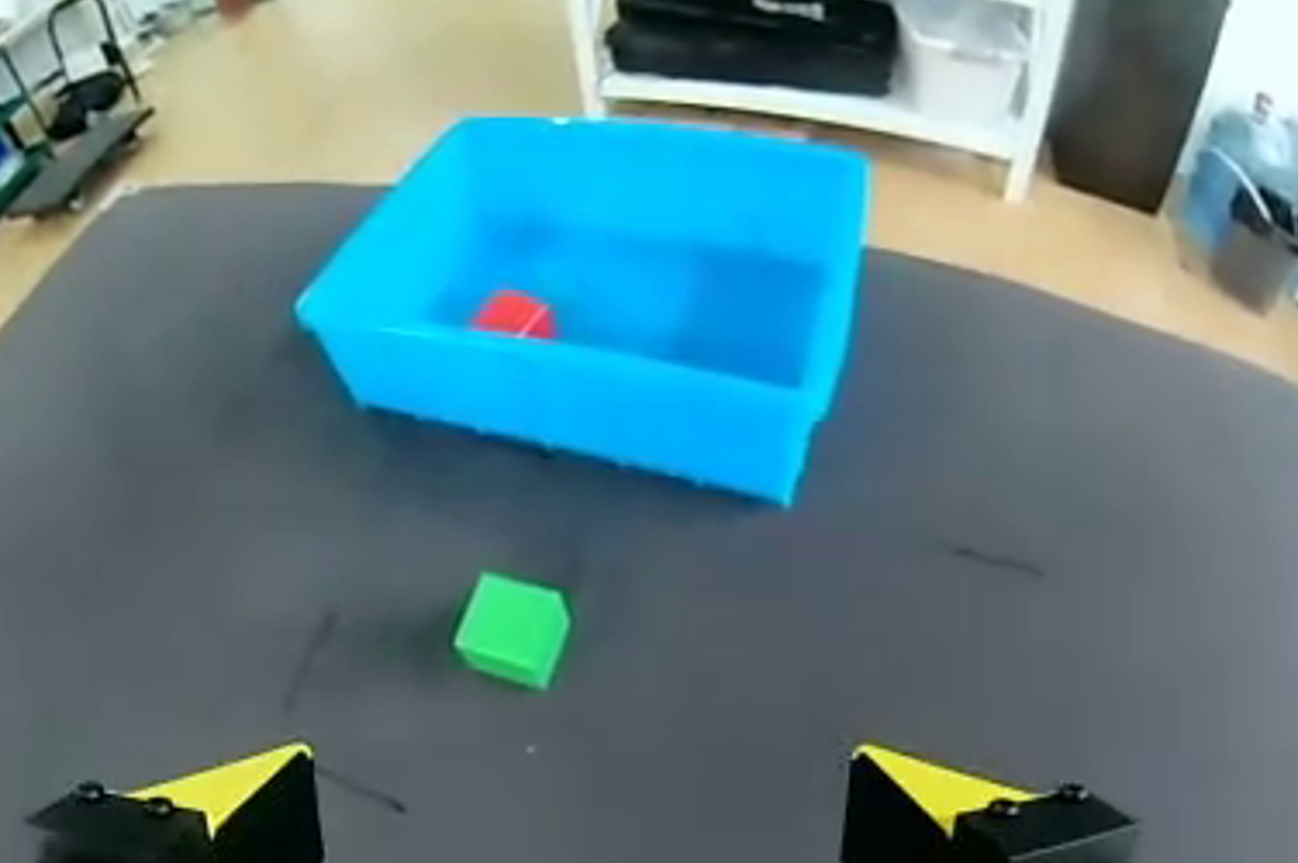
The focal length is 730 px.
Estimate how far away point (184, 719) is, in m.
0.277
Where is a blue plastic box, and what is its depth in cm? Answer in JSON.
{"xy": [688, 253], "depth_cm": 38.4}
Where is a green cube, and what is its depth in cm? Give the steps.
Position in the image: (512, 636)
Opposite edges: (462, 615), (562, 645)
Apparent size = sqrt((562 - 462)^2 + (645 - 615)^2) = 104 px
True size ≈ 3.7 cm
Depth = focal length * true size / apparent size = 730 * 3.7 / 104 = 26.0 cm
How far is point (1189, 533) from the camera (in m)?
0.264
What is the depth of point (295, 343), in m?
0.392
